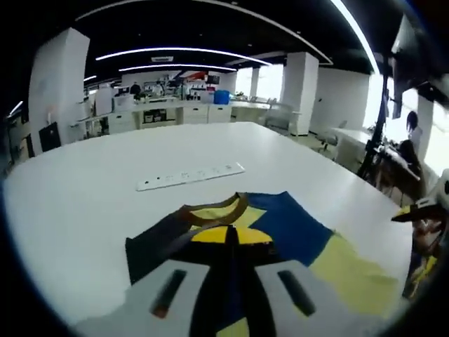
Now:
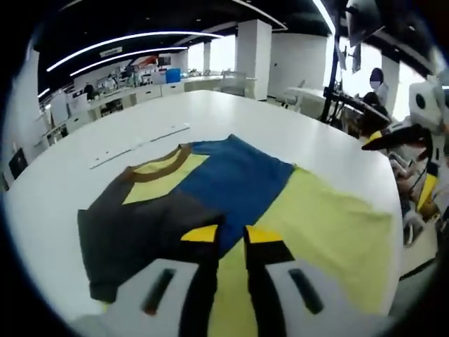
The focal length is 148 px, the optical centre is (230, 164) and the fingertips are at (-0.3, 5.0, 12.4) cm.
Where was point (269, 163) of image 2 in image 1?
[313, 226]
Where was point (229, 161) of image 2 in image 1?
[282, 220]
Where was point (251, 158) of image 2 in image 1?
[300, 219]
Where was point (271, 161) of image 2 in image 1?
[315, 225]
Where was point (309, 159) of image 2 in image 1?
[346, 224]
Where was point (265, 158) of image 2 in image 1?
[311, 221]
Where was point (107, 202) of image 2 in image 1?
[160, 238]
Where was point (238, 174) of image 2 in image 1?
[289, 233]
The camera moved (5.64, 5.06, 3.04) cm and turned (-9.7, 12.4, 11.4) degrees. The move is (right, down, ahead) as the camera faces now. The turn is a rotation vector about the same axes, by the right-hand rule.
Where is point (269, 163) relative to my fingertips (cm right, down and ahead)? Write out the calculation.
In image 1: (313, 226)
Lens distortion: too large to triangulate
Depth by eye ~ 24.7 cm
Right of the camera ~ 6.6 cm
Down from the camera ~ -0.3 cm
From the fingertips = (right, down, depth) - fingertips = (6.6, -0.3, 24.7) - (-0.3, 5.0, 12.4) = (6.9, -5.3, 12.3) cm
Between the fingers? no
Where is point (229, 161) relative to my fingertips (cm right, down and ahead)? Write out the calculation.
In image 1: (282, 220)
Lens distortion: too large to triangulate
Depth by eye ~ 25.5 cm
Right of the camera = (x - centre x) * depth / focal length = (229 - 230) * 25.5 / 148 = -0.2 cm
Down from the camera = (y - centre y) * depth / focal length = (161 - 164) * 25.5 / 148 = -0.5 cm
From the fingertips = (right, down, depth) - fingertips = (-0.2, -0.5, 25.5) - (-0.3, 5.0, 12.4) = (0.1, -5.5, 13.1) cm
Between the fingers? no
